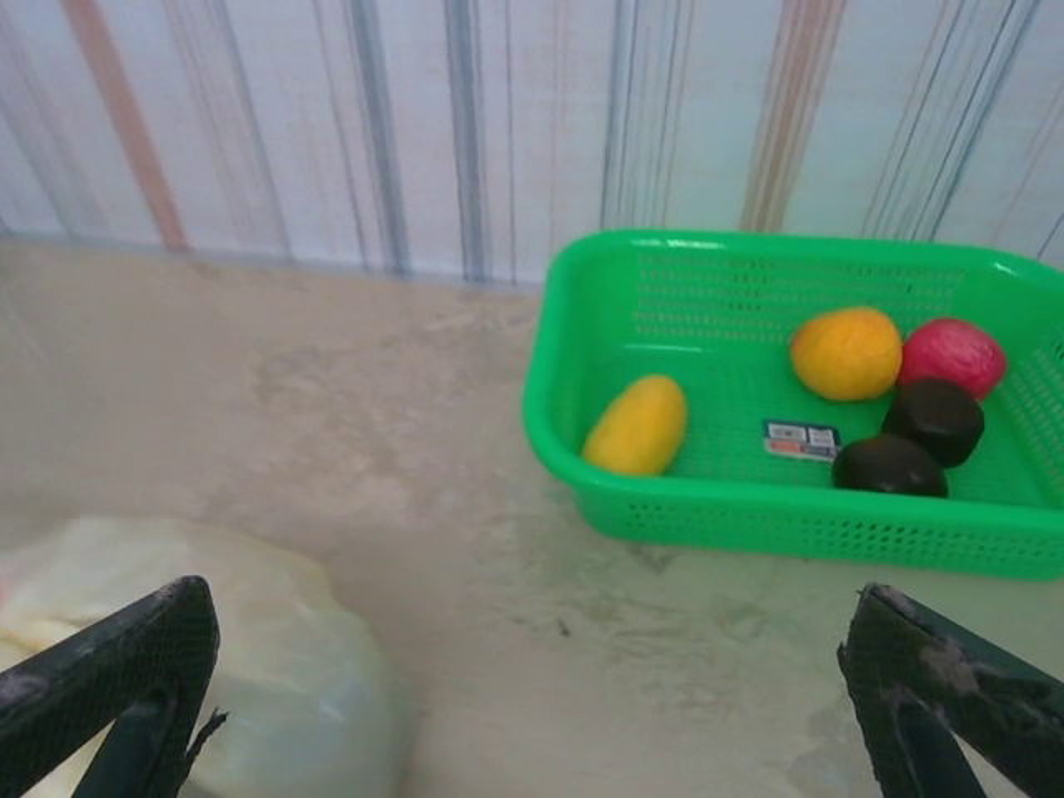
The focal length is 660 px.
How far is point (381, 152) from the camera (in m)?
0.61
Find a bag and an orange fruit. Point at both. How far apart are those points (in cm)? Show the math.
Bag: at (308, 690), depth ~ 25.5 cm
Orange fruit: at (843, 349), depth ~ 46.3 cm
Gap across the image ~ 34.4 cm
Depth gap = 46.3 - 25.5 = 20.8 cm
Straight-line distance = sqrt(gap across the image**2 + depth gap**2) = sqrt(34.4**2 + 20.8**2) = 40.2 cm
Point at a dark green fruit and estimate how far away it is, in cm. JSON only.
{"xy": [885, 464], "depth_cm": 38.8}
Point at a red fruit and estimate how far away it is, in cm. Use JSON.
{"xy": [951, 349], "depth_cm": 45.4}
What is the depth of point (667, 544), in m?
0.42
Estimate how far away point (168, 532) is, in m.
0.26
